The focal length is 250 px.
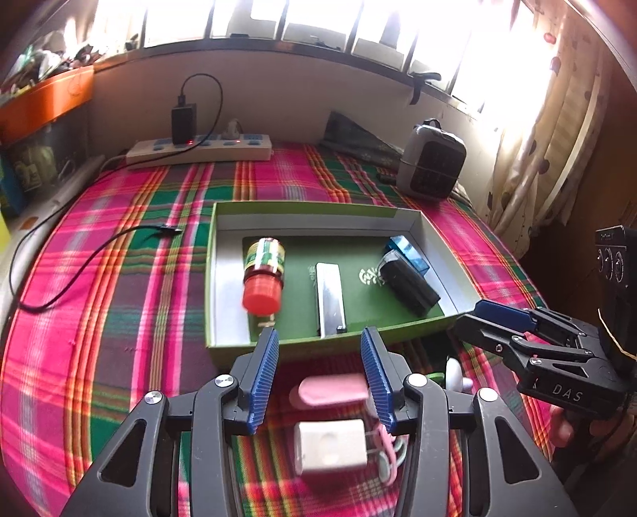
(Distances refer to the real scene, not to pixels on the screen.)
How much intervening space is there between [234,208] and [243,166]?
0.548ft

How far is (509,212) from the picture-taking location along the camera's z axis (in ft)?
1.53

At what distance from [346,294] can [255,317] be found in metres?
0.08

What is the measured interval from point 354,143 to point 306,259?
1.156ft

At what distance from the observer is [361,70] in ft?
1.20

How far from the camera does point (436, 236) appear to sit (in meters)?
0.26

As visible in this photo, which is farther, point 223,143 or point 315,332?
point 223,143

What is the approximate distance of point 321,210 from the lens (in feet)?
0.82

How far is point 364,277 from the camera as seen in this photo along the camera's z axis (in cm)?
23.3

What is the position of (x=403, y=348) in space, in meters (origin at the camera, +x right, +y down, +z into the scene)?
(0.071, 0.065, 0.190)

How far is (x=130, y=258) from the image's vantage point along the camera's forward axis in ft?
0.61

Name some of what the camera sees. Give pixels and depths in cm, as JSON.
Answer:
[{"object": "white block", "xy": [331, 448], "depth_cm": 11.2}, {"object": "flat silver bar", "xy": [331, 300], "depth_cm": 19.3}, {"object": "power strip", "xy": [199, 148], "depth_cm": 32.2}, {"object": "red-capped bottle", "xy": [264, 278], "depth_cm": 16.9}, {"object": "plaid cloth", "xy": [120, 318], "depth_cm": 14.7}, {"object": "green tray", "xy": [223, 278], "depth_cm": 19.7}]

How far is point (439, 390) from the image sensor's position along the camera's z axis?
0.07 meters

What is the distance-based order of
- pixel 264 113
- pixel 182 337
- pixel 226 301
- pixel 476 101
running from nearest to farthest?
pixel 182 337 → pixel 226 301 → pixel 264 113 → pixel 476 101

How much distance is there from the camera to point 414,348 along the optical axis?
192 millimetres

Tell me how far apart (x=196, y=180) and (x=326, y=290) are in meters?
0.25

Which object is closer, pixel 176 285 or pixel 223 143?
pixel 176 285

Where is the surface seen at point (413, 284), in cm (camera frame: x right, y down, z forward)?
(8.5, 1.2, 20.7)
